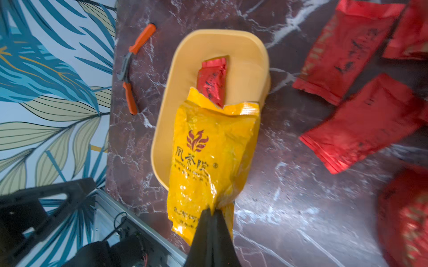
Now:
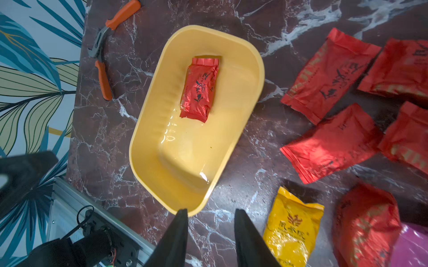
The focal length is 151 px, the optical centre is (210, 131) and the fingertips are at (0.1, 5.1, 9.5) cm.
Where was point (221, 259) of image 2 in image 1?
[248, 265]
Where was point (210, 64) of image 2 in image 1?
[218, 64]
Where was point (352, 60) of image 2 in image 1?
[369, 26]
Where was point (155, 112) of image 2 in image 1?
[171, 117]
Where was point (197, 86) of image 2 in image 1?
[207, 86]
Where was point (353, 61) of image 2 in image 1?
[370, 27]
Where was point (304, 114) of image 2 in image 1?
[321, 95]
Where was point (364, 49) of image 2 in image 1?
[383, 11]
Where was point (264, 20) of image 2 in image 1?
[267, 11]
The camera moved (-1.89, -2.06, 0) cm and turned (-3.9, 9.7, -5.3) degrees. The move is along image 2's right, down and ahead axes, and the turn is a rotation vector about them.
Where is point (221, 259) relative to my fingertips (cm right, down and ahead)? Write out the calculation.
In image 1: (248, 265)
Lens distortion: small, but non-square pixels can throw off triangulation
Depth ≈ 26.2 cm
Right of the camera ≈ 2.0 cm
Down from the camera ≈ 20.8 cm
From the fingertips = (right, down, depth) − fingertips = (2.0, 20.8, 26.2) − (0.1, 5.1, 9.5) = (1.9, 15.7, 16.7) cm
Would closing now pinch that exact spot? no
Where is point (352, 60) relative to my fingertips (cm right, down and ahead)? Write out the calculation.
In image 1: (369, 26)
Lens distortion: small, but non-square pixels can throw off triangulation
Depth ≈ 17.3 cm
Right of the camera ≈ 16.4 cm
Down from the camera ≈ -7.6 cm
From the fingertips = (right, down, depth) − fingertips = (16.4, -7.6, 17.3) − (0.1, 5.1, 9.5) = (16.3, -12.7, 7.8) cm
Would closing now pinch that exact spot? no
